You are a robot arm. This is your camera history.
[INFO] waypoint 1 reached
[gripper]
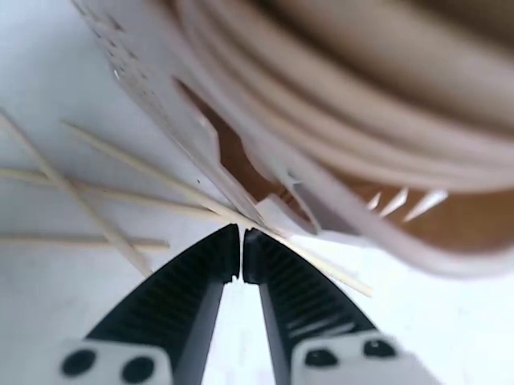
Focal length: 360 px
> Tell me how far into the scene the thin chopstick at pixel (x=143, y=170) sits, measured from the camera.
19.8 cm
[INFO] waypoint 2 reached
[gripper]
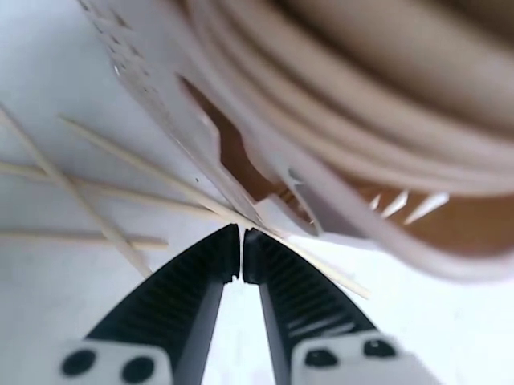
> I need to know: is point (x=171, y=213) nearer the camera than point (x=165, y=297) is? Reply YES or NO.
NO
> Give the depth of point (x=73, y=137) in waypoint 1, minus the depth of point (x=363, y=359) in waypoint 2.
12.1 cm
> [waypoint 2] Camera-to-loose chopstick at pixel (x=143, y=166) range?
19.8 cm
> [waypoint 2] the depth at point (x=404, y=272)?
20.8 cm
